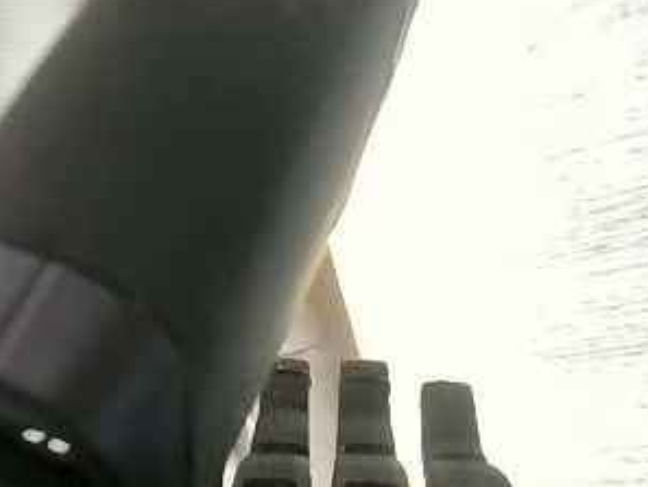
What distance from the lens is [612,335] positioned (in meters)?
0.683

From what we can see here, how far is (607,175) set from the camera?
0.625 metres

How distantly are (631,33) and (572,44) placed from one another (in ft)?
0.138

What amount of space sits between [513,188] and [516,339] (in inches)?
6.48

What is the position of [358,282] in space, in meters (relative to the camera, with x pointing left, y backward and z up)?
(-0.039, -0.743, -0.044)

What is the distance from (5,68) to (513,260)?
0.488 meters

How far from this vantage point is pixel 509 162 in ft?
2.116

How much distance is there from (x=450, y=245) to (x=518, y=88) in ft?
0.521

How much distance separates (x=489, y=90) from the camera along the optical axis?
62.6 centimetres

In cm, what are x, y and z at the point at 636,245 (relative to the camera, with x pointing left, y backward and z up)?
(-28.1, -64.0, -0.5)

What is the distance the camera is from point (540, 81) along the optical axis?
2.005ft

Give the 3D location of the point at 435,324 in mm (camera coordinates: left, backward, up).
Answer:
(-122, -736, -90)

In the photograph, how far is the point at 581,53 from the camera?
0.594 m

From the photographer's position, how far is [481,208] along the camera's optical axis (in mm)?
670

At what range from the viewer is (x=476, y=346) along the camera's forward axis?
28.83 inches

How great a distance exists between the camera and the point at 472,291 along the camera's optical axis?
70.7cm
